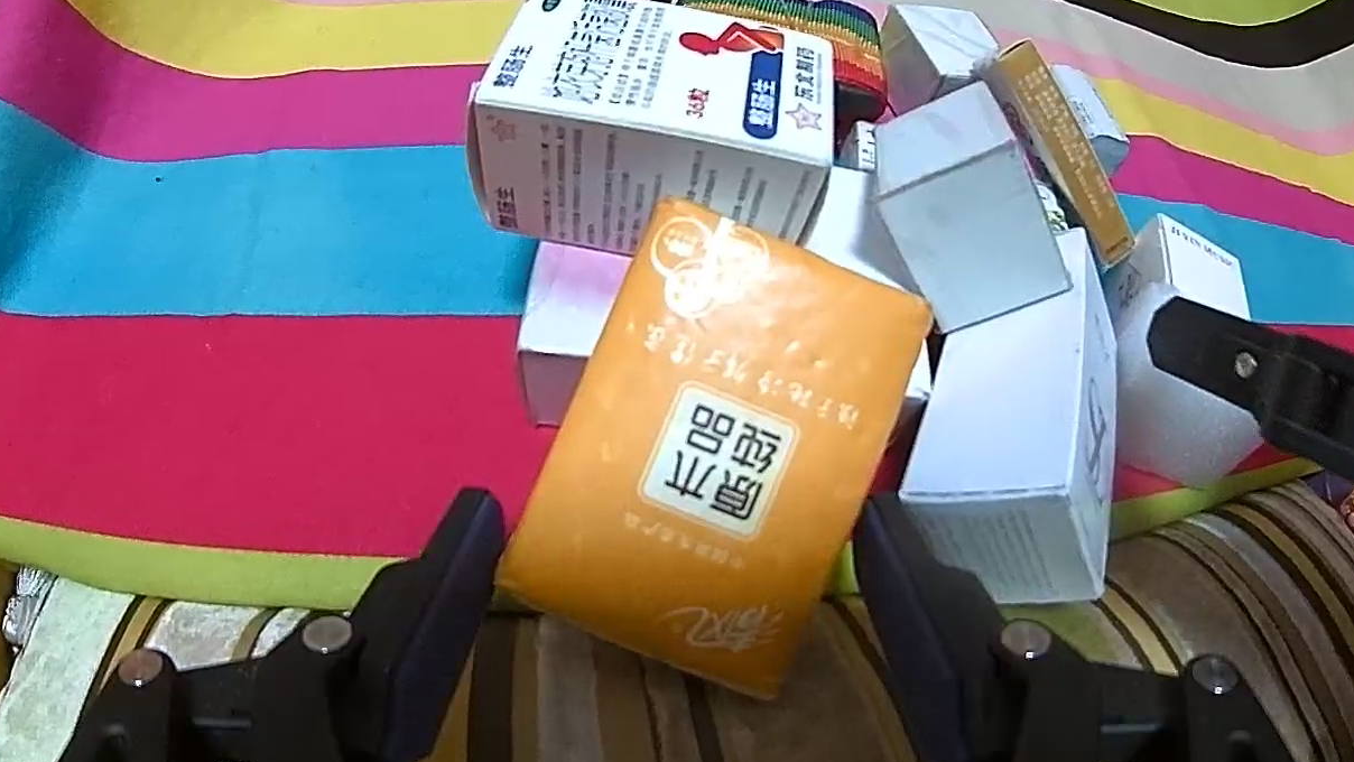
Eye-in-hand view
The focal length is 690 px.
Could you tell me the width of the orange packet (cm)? approximately 5 centimeters
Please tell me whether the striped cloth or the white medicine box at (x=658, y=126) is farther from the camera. the striped cloth
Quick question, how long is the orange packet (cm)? approximately 7 centimeters
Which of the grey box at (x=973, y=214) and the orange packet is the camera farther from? the grey box
